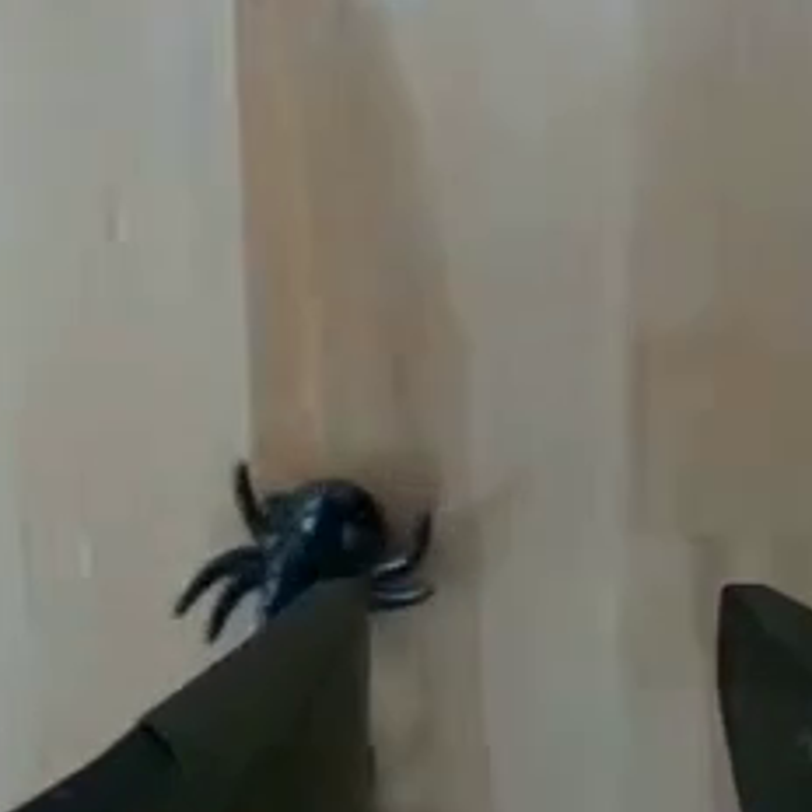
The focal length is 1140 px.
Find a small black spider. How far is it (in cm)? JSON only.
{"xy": [320, 526], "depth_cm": 14.1}
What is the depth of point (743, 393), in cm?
13.0
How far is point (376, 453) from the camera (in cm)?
14.0
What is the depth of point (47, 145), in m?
0.140
